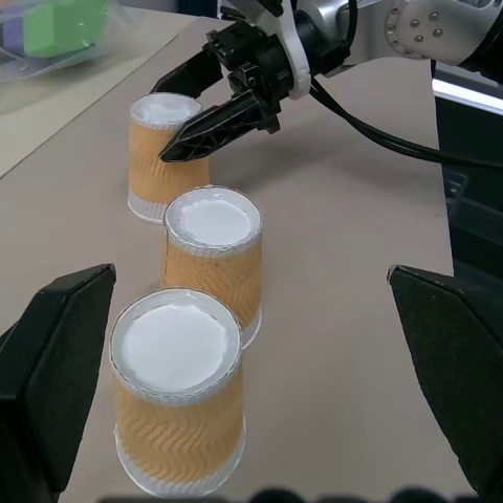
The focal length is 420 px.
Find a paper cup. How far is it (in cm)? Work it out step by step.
Position in the image: (176, 340)
Endpoints: (114, 396), (242, 390)
Size in pixels = √((242 - 114)² + (396 - 390)²) = 128 px
True size ≈ 5.1 cm
Distance = focal length · true size / size in pixels = 420 · 5.1 / 128 = 16.7 cm
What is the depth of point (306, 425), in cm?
21.8
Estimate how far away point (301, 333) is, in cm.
26.1
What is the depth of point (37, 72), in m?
0.49
